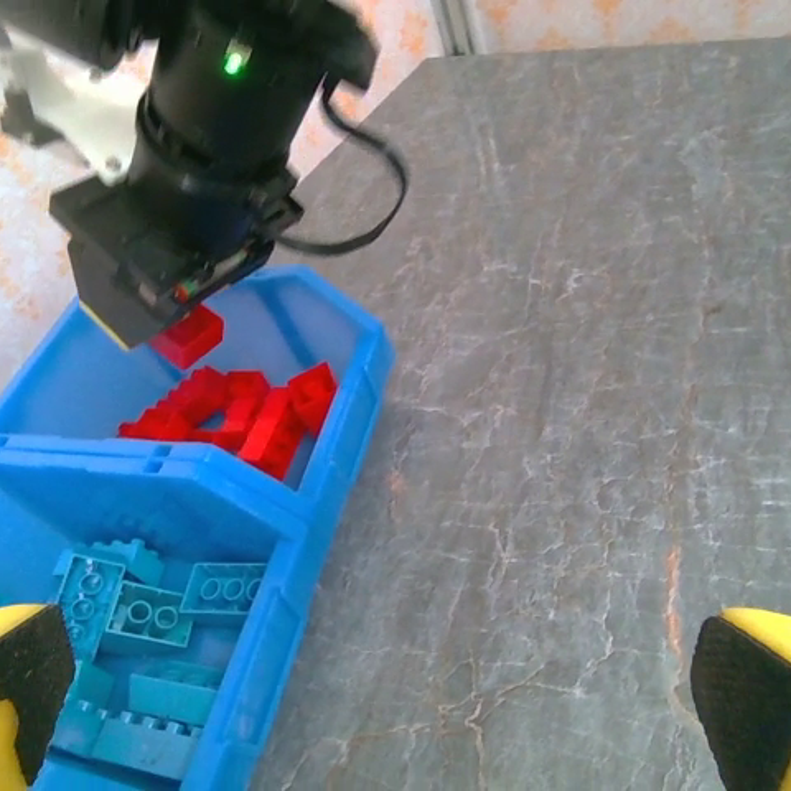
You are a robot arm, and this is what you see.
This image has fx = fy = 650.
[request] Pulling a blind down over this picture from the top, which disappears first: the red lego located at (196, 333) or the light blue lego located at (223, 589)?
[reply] the red lego
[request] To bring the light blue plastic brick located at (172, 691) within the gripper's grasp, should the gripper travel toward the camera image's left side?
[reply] yes
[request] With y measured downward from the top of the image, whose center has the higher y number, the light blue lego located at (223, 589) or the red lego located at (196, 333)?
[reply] the light blue lego
